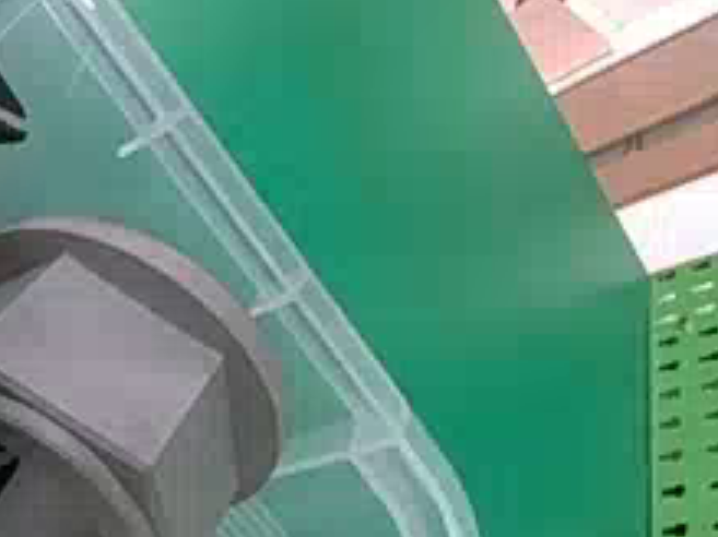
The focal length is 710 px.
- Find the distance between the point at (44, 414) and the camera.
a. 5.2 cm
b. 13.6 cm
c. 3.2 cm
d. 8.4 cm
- b.
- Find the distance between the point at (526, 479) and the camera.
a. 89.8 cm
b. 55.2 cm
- b.
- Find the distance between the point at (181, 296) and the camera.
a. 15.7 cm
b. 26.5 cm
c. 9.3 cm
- a.
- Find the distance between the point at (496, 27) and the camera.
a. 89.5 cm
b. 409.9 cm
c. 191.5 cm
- a.
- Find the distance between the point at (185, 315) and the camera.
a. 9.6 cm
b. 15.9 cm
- b.
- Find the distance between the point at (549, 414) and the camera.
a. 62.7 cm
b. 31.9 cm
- a.
